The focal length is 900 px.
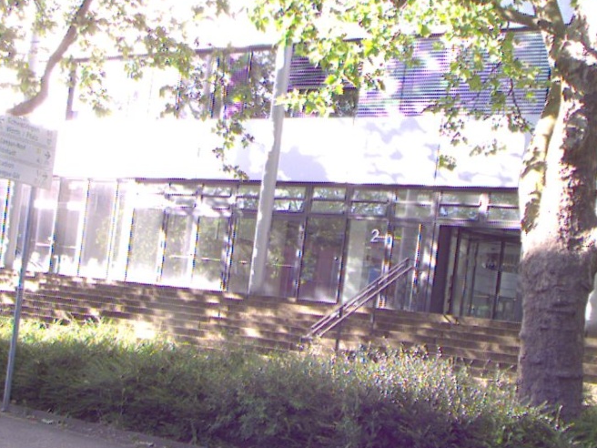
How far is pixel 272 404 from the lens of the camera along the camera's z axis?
30.5ft

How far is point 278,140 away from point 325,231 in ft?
56.9

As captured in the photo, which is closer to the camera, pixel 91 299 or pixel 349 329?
pixel 349 329

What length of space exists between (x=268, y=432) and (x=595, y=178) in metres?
4.02

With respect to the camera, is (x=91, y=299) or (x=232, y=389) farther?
(x=91, y=299)

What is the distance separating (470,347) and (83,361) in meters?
7.72

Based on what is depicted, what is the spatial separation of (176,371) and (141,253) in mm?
18052

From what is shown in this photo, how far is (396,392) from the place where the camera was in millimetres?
8847

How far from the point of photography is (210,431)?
9741 millimetres

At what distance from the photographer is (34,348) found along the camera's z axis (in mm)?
12105

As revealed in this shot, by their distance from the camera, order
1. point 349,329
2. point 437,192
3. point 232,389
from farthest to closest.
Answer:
point 437,192
point 349,329
point 232,389

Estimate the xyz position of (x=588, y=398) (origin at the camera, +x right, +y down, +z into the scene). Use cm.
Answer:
(288, 166, 886)

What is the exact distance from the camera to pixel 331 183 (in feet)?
79.7

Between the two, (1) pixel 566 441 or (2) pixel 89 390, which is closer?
(1) pixel 566 441

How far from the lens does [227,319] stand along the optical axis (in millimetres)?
19061

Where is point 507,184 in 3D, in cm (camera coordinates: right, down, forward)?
(499, -88, 2186)

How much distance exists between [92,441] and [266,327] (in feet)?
28.4

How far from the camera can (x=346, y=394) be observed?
362 inches

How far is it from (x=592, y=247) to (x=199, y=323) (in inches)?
448

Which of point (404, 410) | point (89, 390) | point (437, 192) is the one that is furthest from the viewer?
point (437, 192)

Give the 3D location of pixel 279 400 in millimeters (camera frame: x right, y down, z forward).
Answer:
(-199, 1823, 9509)

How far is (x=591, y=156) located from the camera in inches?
346

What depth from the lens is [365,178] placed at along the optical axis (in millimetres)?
23807
